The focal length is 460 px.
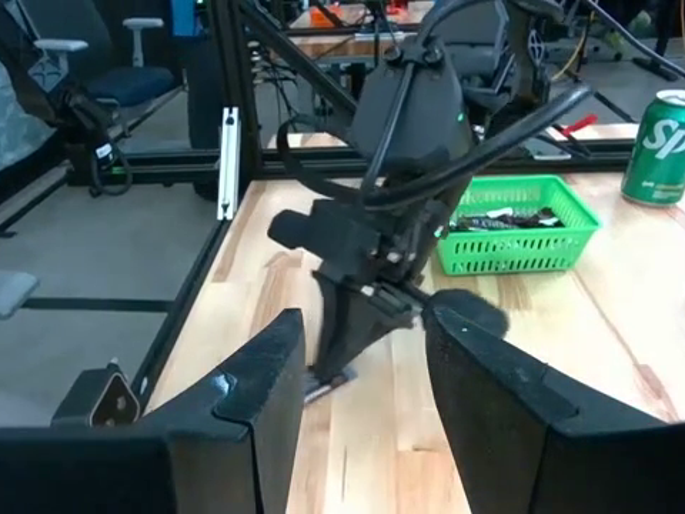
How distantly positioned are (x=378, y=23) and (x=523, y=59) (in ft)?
4.581

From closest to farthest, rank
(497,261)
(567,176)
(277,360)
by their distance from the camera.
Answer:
(277,360) → (497,261) → (567,176)

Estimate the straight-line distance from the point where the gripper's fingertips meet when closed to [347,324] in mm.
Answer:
230

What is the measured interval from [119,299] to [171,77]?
156.1 centimetres

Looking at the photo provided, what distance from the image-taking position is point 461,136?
264 mm

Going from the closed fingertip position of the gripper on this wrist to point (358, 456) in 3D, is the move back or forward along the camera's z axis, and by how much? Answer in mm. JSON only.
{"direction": "forward", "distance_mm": 198}

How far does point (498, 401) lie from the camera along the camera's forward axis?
0.073 metres

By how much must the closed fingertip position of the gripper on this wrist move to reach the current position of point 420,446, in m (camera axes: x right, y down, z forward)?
(0.044, 0.109, 0.203)

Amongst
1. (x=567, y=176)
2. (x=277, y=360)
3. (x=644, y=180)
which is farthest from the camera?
(x=567, y=176)

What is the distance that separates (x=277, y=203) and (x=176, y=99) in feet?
11.390

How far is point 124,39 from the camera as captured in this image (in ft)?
8.817

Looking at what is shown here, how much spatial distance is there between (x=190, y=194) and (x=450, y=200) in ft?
7.577

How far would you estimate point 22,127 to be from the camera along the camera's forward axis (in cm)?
245.7

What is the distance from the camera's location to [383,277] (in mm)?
324

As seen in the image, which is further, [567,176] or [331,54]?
[331,54]

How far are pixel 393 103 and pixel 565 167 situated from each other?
0.467 meters

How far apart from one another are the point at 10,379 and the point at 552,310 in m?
1.609

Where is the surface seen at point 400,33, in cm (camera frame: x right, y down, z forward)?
(19.0, -74.1, 153.5)

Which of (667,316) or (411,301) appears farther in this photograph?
(667,316)

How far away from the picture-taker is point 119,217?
226.5cm

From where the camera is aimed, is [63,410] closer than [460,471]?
No

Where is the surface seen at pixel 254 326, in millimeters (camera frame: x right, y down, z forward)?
(-79, 62, 414)

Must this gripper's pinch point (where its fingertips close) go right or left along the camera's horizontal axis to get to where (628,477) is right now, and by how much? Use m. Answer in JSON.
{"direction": "right", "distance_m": 0.021}

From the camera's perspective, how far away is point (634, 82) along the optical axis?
3.639 meters

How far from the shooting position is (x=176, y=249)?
2003 millimetres

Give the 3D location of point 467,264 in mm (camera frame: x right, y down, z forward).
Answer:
(120, 7, 451)

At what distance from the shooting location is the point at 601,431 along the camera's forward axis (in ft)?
0.185
